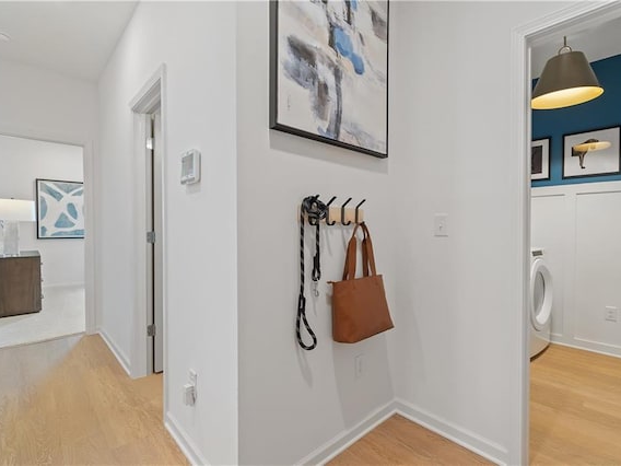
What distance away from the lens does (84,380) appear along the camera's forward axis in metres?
2.55

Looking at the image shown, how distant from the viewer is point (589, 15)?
1.31m

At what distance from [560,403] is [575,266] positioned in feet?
4.99

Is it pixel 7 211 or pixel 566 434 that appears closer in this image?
pixel 566 434

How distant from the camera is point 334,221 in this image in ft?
5.19

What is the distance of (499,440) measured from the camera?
5.13 ft

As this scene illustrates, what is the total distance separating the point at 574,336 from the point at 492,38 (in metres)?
2.91

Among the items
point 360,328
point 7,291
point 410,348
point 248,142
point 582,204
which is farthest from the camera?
point 7,291

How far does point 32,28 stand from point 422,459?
4.10 m

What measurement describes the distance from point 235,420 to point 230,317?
1.33 ft

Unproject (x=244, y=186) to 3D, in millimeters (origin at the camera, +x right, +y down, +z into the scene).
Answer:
(-257, -183, 1298)

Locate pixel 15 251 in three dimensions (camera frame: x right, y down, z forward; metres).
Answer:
(-4.02, 0.25, 4.67)

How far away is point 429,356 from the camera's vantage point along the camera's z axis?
6.12 ft

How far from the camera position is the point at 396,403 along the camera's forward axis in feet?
6.56

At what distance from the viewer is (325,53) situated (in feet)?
5.03

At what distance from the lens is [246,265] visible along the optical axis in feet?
4.29

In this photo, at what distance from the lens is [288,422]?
4.77 ft

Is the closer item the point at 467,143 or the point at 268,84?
the point at 268,84

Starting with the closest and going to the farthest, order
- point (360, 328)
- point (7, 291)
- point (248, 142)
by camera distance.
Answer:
point (248, 142) < point (360, 328) < point (7, 291)

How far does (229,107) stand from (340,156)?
605 mm

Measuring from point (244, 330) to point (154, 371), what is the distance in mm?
1790

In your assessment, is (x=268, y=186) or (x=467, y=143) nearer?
(x=268, y=186)

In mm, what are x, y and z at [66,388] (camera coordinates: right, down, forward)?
(-1731, 1107, 2408)
